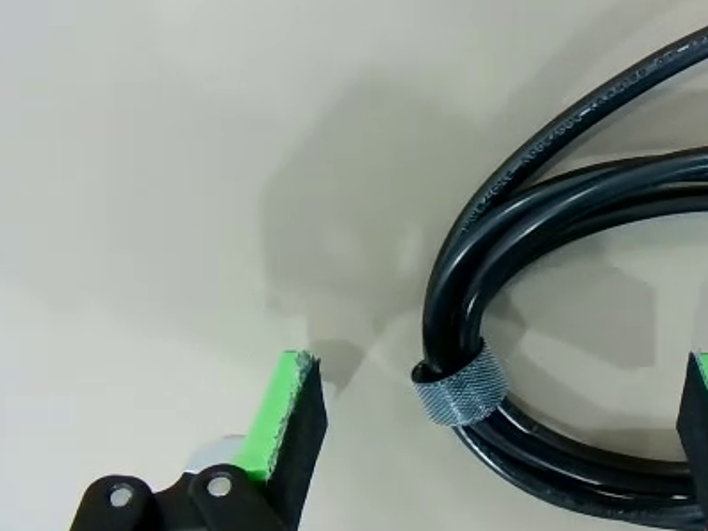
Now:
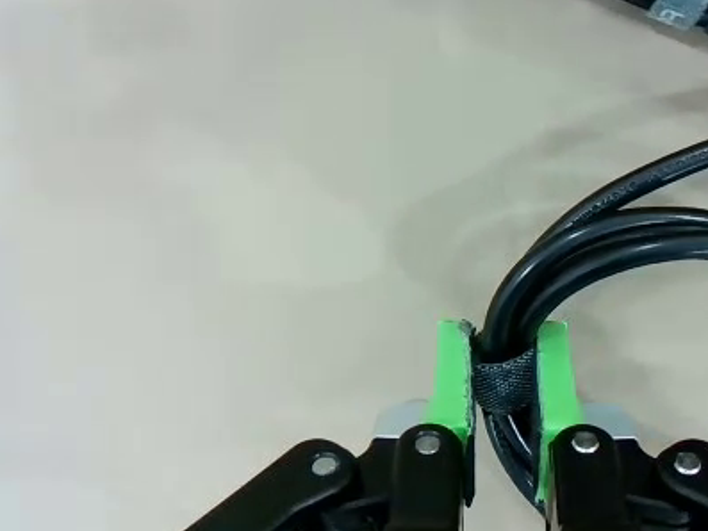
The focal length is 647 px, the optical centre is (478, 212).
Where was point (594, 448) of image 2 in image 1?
on the gripper
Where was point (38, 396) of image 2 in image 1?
out of view
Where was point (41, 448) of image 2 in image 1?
out of view
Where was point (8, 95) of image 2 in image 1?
out of view
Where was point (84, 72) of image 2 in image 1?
out of view
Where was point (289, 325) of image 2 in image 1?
out of view
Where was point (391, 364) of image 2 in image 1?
out of view
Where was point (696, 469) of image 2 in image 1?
on the gripper
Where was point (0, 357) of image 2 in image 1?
out of view
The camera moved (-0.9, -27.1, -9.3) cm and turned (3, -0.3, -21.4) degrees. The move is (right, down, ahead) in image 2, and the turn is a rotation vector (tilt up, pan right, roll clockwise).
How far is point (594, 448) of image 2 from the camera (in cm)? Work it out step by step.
Match in image 1: it moves with the camera, so can't triangulate
Estimated depth ~ 10.3 cm
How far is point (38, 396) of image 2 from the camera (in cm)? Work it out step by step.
Match in image 1: out of view, so can't triangulate
Estimated depth ~ 20.1 cm
